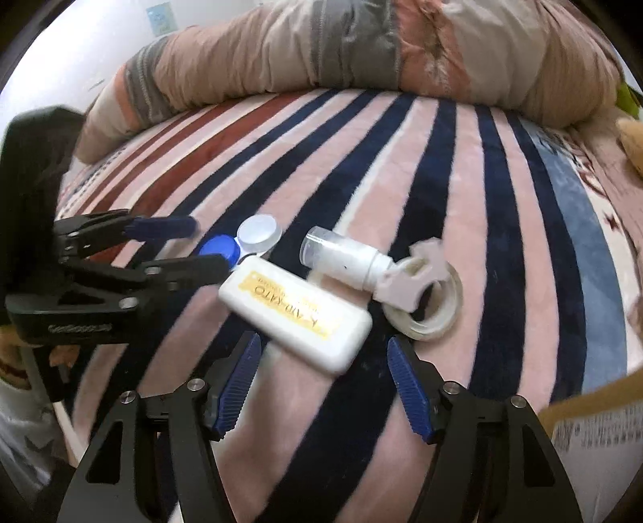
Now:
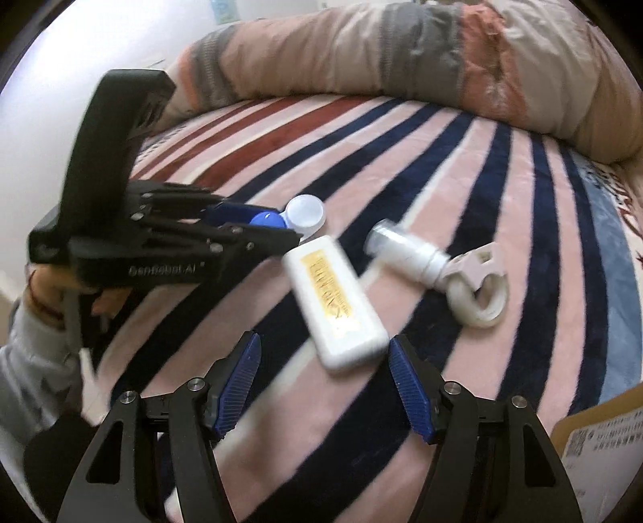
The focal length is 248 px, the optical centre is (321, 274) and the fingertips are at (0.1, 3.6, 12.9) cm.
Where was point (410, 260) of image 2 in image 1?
[349, 267]
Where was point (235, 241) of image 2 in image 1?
[153, 284]
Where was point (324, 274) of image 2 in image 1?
[273, 291]
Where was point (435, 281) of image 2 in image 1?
[377, 290]
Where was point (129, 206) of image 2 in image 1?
[57, 249]
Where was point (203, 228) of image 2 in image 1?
[121, 272]
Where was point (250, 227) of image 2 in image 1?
[171, 263]
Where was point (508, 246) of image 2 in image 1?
[461, 229]
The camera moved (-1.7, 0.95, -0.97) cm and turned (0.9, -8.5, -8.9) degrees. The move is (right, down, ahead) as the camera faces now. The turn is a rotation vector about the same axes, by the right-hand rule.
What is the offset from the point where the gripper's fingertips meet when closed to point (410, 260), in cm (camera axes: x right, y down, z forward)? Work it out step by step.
In image 1: (349, 267)
Lens distortion: too large to triangulate
Depth by eye ≈ 13.6 cm
Right of the camera ≈ 5.1 cm
Down from the camera ≈ -0.8 cm
From the fingertips = (right, down, depth) − fingertips = (5.1, -0.8, 13.6) − (0.1, 3.6, 12.9) = (5.0, -4.4, 0.7) cm
Between the fingers? no
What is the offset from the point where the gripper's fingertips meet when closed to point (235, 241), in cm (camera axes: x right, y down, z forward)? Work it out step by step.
In image 1: (153, 284)
Lens distortion: too large to triangulate
Depth by eye ≈ 13.0 cm
Right of the camera ≈ -4.7 cm
Down from the camera ≈ -1.8 cm
From the fingertips = (right, down, depth) − fingertips = (-4.7, -1.8, 13.0) − (0.1, 3.6, 12.9) = (-4.8, -5.4, 0.1) cm
Between the fingers? no
